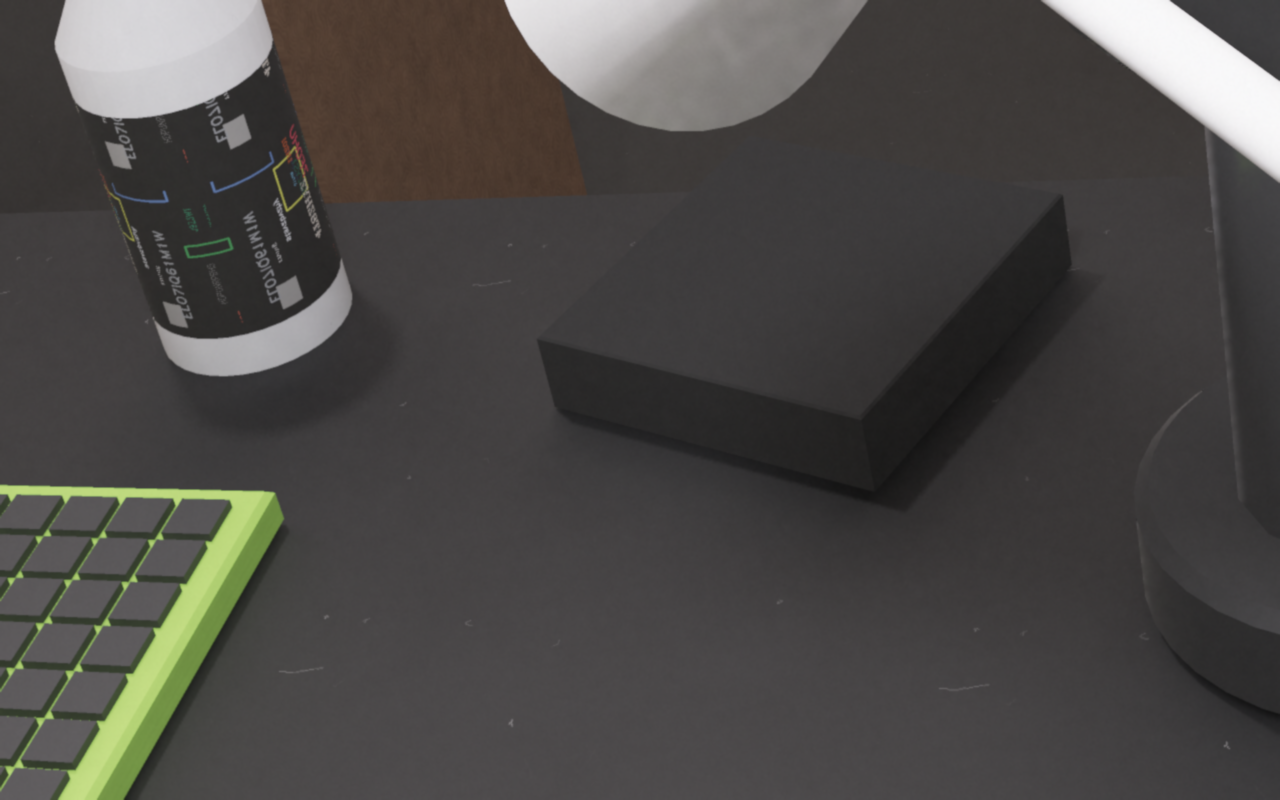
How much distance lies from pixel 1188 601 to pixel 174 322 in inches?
14.45

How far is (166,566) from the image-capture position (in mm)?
805

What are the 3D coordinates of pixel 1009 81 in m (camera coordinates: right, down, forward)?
(0.374, -0.323, 2.816)

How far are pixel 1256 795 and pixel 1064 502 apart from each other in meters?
0.13

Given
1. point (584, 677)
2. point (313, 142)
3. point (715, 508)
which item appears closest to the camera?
point (584, 677)

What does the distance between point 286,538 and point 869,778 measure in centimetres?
21.6

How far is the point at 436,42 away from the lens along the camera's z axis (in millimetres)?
2225

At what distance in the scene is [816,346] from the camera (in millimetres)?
811

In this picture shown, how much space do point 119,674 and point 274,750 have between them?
50 millimetres

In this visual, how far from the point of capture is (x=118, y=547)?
817 millimetres

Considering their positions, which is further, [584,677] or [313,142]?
[313,142]

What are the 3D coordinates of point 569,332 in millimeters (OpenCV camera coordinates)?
(-21, -20, 842)

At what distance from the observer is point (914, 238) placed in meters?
0.85

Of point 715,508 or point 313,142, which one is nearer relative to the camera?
point 715,508

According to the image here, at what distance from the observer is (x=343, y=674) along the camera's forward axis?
0.78m

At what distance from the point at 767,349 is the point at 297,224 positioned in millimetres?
173

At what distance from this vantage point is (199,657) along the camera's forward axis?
789mm

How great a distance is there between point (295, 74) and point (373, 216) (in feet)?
3.36

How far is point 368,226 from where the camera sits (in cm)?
97.0

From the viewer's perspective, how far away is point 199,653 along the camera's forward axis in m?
0.79

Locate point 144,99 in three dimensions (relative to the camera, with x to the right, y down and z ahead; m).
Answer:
(-0.152, -0.092, 0.850)

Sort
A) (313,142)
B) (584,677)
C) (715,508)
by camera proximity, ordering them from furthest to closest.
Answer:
(313,142)
(715,508)
(584,677)
